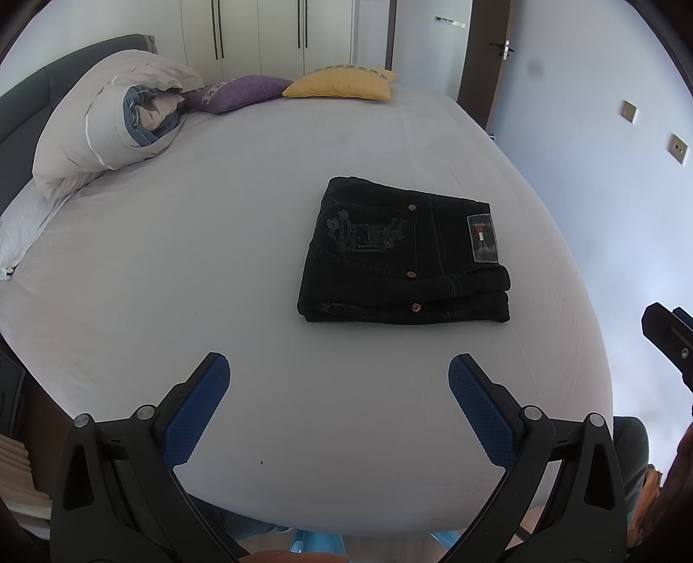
distance the yellow cushion located at <341, 82> to the white bed located at <216, 242>:
76.3 centimeters
the white bed located at <216, 242> depth from viewpoint:
27.4 centimeters
the purple cushion located at <243, 88> distance to camera:
68.0 centimeters
lens-to-yellow cushion located at <341, 82> distance:
70.4 centimeters
the spot at <420, 374> camera depth:
18.1 centimeters
depth reading for the spot at <208, 235>:
28.4 centimeters
far object the spot at <289, 278> vs the spot at <437, 301>:
The spot at <289, 278>
depth of the spot at <318, 478>:
13.3 centimeters
